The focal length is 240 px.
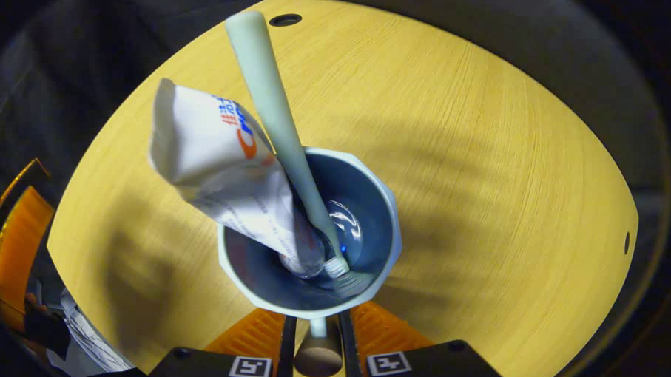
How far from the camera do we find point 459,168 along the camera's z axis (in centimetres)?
21.4

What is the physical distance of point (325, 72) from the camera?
25.6 centimetres

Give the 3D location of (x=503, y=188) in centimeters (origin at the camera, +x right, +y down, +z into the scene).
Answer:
(17.8, -0.1, 20.5)

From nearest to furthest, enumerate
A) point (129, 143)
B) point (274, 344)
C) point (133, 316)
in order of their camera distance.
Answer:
1. point (274, 344)
2. point (133, 316)
3. point (129, 143)

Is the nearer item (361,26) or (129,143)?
(129,143)

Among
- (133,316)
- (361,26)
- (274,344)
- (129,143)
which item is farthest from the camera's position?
(361,26)

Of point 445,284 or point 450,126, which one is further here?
point 450,126

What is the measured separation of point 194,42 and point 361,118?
1.200 ft

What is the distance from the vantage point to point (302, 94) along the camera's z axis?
24.5cm

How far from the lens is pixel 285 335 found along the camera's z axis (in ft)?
0.269

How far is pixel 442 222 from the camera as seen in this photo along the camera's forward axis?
19.9cm

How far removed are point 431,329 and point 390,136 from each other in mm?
213

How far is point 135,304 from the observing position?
6.67 inches

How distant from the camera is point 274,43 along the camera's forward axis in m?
0.280

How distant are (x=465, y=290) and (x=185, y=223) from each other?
0.281m

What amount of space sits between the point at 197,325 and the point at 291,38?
1.412ft

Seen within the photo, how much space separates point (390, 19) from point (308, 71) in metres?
0.218

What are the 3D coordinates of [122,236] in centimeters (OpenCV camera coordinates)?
(-25.6, 6.5, 19.5)

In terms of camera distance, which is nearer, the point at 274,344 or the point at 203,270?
the point at 274,344

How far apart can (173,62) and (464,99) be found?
45.2 centimetres

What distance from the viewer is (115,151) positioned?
23.0 cm

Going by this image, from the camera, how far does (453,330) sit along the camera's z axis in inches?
6.48

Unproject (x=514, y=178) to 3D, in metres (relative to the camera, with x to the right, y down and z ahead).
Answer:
(0.200, -0.014, 0.208)
